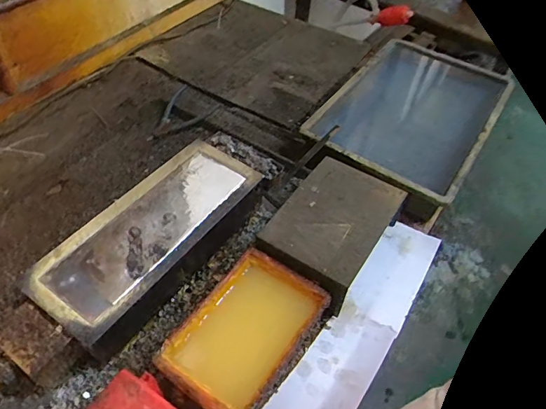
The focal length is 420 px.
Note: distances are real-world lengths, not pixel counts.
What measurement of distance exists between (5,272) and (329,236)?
1.539 ft

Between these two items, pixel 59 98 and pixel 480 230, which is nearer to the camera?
pixel 59 98

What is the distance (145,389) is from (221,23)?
94.2 centimetres

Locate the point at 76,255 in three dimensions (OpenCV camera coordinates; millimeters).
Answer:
(-254, 67, 549)

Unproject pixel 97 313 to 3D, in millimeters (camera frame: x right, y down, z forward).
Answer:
(-207, 129, 501)

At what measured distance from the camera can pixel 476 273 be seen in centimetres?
144.1

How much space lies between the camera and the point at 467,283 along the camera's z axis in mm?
1427

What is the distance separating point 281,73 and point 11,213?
61.9 centimetres

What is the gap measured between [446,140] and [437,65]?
0.195m

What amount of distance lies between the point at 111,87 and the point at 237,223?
49.5 cm

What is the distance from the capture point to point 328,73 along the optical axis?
95.6 cm

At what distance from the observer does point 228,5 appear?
115.6 cm

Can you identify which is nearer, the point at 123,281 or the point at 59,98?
the point at 123,281

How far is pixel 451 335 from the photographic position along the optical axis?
134.0 cm

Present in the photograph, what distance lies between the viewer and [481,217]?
1.594 metres

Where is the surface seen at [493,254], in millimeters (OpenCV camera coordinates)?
(768, 174, 1475)

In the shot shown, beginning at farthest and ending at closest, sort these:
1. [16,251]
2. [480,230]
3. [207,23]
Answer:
[480,230] → [207,23] → [16,251]

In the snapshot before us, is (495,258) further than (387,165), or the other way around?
(495,258)

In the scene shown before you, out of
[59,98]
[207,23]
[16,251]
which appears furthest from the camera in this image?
[207,23]

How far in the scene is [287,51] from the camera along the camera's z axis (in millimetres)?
993

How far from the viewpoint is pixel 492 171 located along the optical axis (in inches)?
62.82

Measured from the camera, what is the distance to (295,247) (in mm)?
572

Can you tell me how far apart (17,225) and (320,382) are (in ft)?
1.695
